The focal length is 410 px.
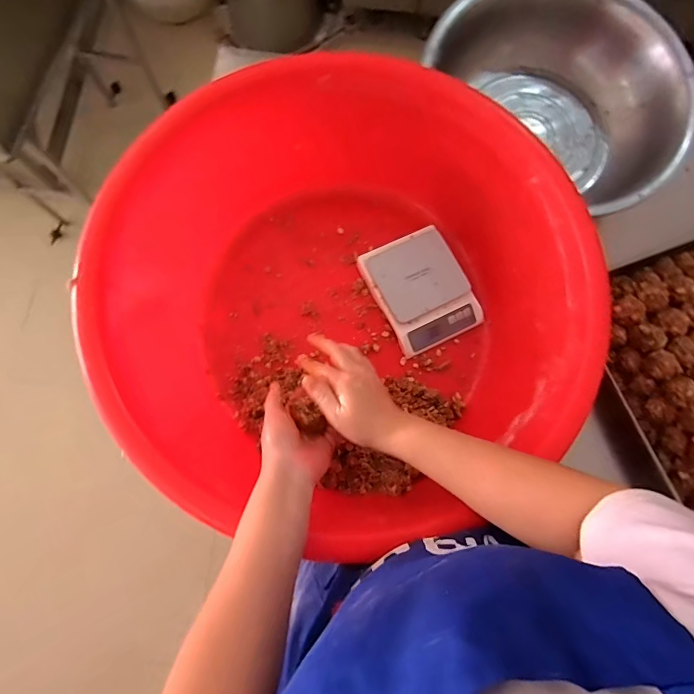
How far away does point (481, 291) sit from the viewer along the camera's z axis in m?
0.686

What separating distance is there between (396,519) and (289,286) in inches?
15.82

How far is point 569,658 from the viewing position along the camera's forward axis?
0.186 m

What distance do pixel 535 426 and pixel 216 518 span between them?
1.245ft

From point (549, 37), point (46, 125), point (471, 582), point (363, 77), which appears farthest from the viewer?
point (46, 125)

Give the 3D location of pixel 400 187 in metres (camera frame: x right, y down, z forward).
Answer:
(0.091, -0.271, 0.694)

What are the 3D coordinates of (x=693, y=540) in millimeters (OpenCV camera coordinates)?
(227, 127, 267)

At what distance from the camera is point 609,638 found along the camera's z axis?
0.195 metres

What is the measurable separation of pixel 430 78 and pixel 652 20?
1.561ft

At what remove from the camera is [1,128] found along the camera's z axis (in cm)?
107.5

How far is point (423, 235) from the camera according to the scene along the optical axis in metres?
0.676

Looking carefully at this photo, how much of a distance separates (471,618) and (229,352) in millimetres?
534

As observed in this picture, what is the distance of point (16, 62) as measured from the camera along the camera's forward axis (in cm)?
113.1

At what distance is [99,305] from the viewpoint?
0.488 meters

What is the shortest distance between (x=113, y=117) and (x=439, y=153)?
1787mm

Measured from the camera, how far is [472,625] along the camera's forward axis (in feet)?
0.649

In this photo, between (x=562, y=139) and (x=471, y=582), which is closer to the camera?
(x=471, y=582)

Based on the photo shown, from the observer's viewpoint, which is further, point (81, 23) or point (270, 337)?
point (81, 23)

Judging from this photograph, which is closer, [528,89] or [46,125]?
[528,89]

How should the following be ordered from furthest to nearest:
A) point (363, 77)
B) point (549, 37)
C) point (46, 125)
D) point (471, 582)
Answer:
point (46, 125)
point (549, 37)
point (363, 77)
point (471, 582)

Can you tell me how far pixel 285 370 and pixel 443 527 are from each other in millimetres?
331

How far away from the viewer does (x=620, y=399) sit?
0.624m

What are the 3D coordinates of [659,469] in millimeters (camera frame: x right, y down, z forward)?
(462, 182, 606)
